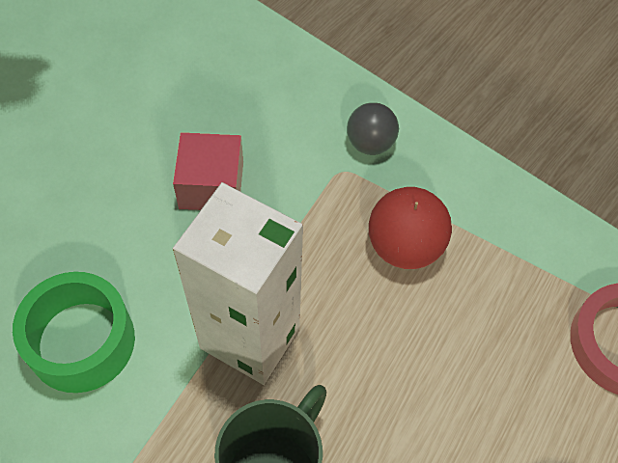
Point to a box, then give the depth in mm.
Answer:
(242, 281), 553 mm

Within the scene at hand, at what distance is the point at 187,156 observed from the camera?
31.01 inches

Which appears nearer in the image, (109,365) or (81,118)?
(109,365)

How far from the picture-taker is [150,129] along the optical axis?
2.823 ft

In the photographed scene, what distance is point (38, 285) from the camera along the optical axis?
718 millimetres

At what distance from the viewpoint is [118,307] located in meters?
0.710

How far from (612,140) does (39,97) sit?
1.345 meters

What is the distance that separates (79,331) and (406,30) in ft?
4.601

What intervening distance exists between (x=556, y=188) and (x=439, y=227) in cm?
108.8

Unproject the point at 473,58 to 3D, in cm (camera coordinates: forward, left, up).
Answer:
(190.7, -39.1, 41.1)

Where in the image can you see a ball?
[373, 128]

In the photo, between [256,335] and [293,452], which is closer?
[256,335]

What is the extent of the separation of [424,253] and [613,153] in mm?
1209

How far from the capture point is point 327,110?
878mm

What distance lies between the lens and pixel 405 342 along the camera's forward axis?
2.460ft

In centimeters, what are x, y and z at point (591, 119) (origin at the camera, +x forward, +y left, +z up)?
(182.9, -64.3, 25.6)

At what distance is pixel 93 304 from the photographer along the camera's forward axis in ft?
2.501

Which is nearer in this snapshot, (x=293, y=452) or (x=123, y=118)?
(x=293, y=452)

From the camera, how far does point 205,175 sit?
2.553 ft
